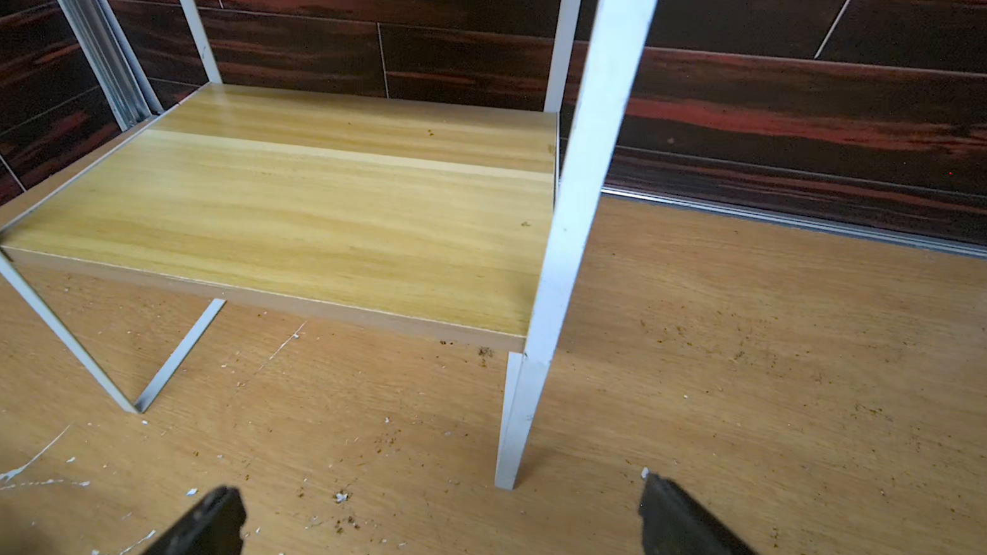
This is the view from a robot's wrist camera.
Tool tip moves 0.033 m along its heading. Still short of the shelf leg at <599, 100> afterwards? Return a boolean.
true
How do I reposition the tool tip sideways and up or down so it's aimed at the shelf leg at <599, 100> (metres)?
Move 0.042 m right and 0.074 m up.
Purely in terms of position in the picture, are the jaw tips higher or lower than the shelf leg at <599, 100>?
In the picture, the jaw tips appear lower than the shelf leg at <599, 100>.
